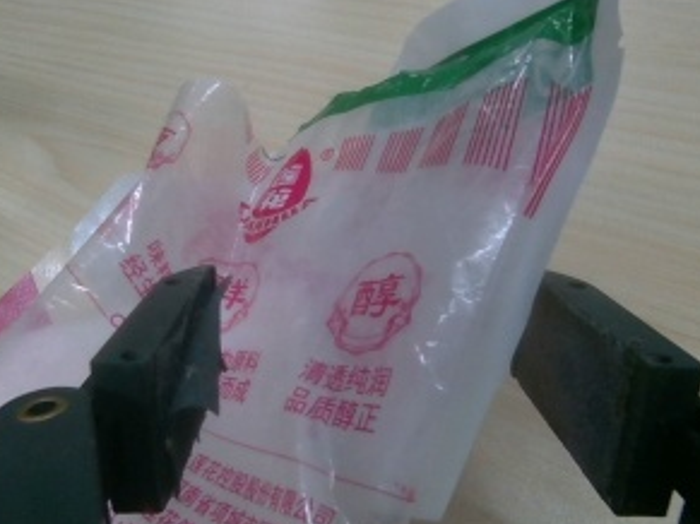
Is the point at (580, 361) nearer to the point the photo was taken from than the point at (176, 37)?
Yes
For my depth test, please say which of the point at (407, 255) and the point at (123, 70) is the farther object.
The point at (123, 70)
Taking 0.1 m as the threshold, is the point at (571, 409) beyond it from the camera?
No
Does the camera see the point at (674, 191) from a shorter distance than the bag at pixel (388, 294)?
No
